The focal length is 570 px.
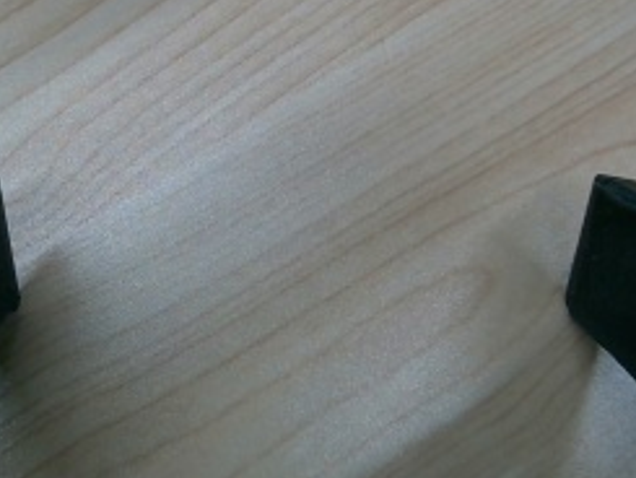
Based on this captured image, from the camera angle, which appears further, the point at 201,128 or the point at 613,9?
the point at 613,9

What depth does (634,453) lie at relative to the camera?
9.5cm

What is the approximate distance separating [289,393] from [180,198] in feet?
0.126

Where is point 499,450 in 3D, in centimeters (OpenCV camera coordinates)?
(2.8, 3.2, 9.2)

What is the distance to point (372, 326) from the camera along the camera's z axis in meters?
0.096

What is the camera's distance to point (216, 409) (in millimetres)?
88

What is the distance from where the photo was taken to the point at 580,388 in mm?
97

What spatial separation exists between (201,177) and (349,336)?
0.038 meters

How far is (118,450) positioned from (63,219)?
0.131 ft

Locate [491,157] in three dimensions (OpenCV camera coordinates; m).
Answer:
(0.032, -0.015, 0.109)

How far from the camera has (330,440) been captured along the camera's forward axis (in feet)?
0.293

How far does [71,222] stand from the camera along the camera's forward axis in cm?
9.5

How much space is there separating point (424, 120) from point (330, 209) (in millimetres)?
26

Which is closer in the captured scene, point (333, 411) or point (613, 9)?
point (333, 411)

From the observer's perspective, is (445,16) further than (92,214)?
Yes

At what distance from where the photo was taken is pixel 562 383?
9.7 centimetres

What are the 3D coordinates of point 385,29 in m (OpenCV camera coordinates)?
(0.014, -0.043, 0.117)

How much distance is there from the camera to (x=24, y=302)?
3.53 inches

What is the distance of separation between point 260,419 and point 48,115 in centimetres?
6.8

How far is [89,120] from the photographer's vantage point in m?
0.102
